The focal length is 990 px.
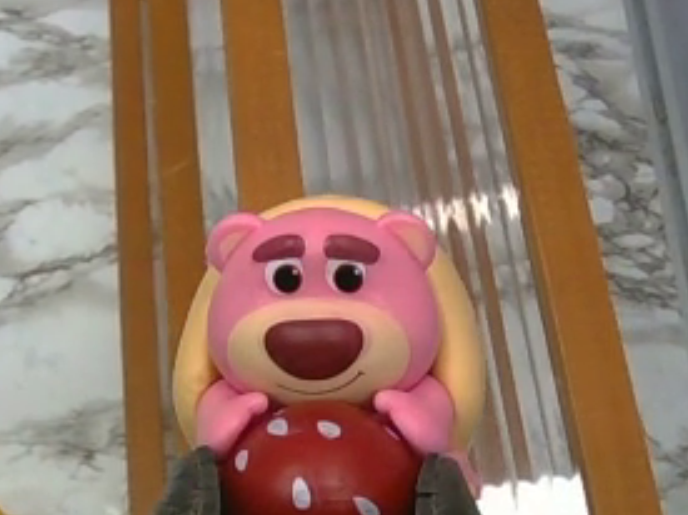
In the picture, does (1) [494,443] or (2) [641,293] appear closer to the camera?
(1) [494,443]

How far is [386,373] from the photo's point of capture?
5.61 inches

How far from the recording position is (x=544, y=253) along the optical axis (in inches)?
11.26

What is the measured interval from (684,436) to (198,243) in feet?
1.032

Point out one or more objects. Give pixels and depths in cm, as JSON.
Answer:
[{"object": "bear", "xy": [313, 328], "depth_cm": 14.1}]

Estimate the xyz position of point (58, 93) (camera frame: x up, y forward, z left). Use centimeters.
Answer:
(10.7, 66.7, 18.8)

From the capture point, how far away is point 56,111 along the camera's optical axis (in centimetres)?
66.1

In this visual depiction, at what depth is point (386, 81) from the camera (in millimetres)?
325

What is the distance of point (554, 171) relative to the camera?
0.986ft

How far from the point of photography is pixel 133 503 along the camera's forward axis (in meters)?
0.521

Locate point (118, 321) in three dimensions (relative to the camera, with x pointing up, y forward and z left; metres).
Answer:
(-0.039, 0.595, 0.135)

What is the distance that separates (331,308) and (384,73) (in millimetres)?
196

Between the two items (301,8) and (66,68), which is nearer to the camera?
(301,8)

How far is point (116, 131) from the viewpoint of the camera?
63.0 cm

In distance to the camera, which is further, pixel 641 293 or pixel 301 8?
pixel 641 293

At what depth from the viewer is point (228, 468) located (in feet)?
0.440

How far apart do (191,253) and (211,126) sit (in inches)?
3.69

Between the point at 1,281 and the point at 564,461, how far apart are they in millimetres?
434
